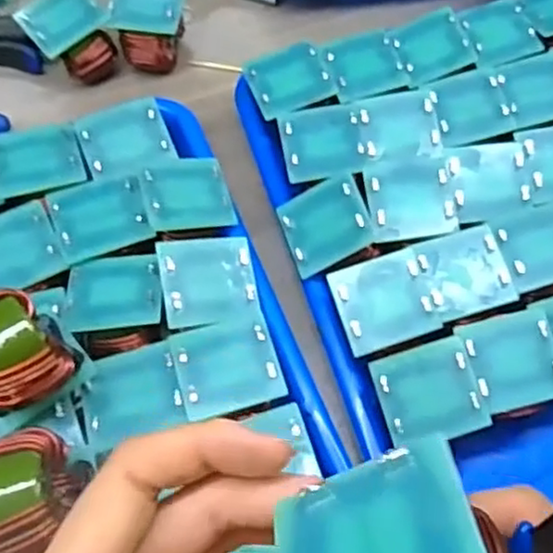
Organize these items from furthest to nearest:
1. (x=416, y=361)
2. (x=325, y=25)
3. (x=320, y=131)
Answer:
(x=325, y=25) > (x=320, y=131) > (x=416, y=361)

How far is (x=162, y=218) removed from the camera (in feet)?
1.181

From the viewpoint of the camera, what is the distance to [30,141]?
1.283 ft

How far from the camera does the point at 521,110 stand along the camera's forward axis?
1.249 feet

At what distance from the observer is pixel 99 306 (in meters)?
0.346

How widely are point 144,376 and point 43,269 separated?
0.084 meters

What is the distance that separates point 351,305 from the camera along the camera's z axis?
1.098ft

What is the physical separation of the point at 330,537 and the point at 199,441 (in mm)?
41

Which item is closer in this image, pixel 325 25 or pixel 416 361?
pixel 416 361

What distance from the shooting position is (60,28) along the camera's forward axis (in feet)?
1.443

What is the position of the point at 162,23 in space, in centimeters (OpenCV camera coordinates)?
(-7.0, -16.2, 43.8)

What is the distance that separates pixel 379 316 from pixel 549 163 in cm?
13.9

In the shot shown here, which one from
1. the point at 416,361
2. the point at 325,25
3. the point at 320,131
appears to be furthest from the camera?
the point at 325,25

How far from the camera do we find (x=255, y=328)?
329 millimetres

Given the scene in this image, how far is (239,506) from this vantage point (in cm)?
17.1

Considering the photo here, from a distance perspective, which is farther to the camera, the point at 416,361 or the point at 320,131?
the point at 320,131

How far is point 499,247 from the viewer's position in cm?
34.0

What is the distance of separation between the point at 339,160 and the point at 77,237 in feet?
0.474

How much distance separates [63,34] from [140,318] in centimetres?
20.9

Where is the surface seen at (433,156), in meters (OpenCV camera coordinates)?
(0.090, -0.069, 0.369)

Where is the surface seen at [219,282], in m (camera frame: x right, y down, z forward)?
(-0.028, 0.003, 0.348)

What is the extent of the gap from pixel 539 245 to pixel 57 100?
33.1cm
